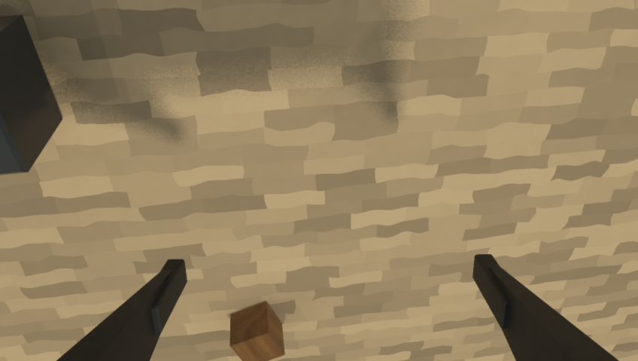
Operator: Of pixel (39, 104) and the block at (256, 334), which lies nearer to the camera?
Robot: Pixel (39, 104)
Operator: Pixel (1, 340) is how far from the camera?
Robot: 28.5 centimeters
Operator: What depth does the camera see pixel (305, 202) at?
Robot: 25.7 centimeters
